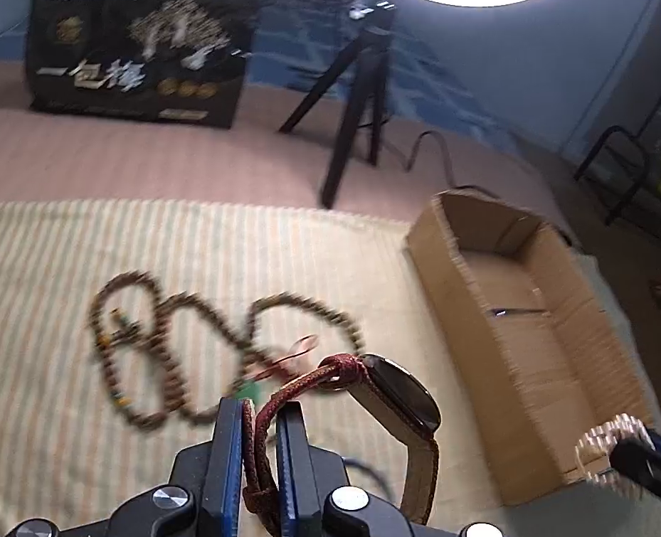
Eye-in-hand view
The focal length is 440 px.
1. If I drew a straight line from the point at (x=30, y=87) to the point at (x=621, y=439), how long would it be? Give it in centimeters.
56.6 centimeters
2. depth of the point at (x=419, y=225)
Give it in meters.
0.387 meters
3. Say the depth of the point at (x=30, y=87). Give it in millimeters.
359 millimeters
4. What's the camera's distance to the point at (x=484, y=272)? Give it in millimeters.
432 millimeters
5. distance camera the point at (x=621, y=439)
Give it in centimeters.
16.7 centimeters
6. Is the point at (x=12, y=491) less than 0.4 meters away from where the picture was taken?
yes
